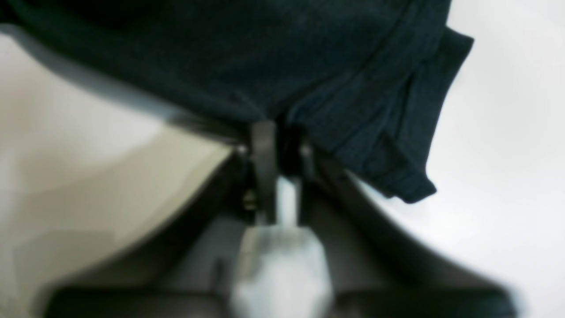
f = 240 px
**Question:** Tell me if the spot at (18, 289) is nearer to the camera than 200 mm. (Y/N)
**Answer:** Y.

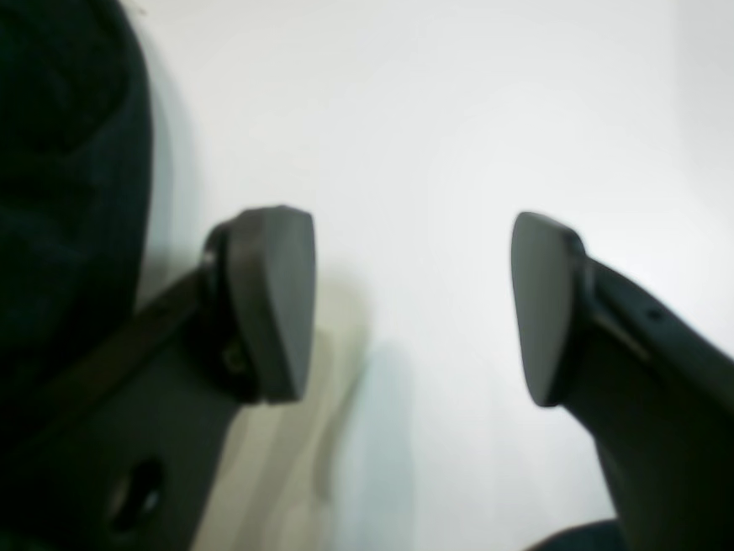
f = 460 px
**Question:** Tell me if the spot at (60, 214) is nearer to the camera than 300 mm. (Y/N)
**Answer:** Y.

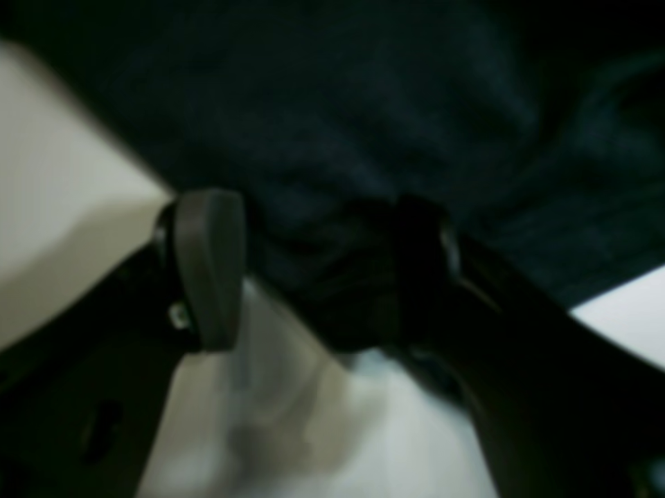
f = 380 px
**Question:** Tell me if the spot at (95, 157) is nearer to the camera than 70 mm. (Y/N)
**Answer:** N.

